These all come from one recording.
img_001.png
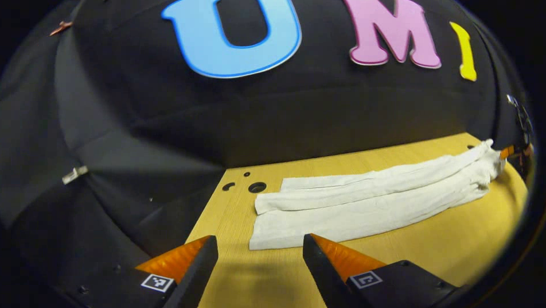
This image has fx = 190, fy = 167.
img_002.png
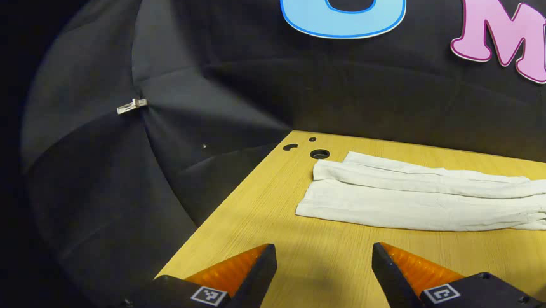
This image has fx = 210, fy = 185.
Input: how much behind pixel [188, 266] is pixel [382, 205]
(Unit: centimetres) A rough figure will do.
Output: 5
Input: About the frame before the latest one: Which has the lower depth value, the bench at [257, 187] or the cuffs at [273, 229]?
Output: cuffs
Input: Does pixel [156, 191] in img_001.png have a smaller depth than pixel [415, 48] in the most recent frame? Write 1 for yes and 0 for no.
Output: 0
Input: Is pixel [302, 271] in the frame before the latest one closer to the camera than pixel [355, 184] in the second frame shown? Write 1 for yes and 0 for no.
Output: 1
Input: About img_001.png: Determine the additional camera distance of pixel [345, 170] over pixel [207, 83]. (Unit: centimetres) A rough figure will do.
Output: 9
